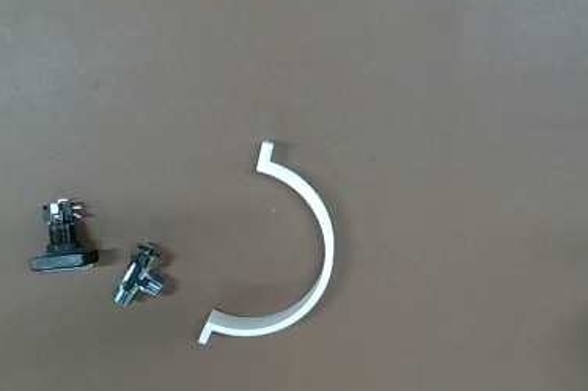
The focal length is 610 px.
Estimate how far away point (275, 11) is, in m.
0.516
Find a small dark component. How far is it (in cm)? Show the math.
Pixel: (65, 253)
Edge pixels: (64, 200), (64, 270)
Apparent span = 270 - 200 = 70 px
Physical span: about 6.4 cm
Distance from the camera = focal length * physical span / apparent span = 610 * 6.4 / 70 = 55.8 cm
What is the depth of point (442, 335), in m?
0.561
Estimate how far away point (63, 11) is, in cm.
52.7
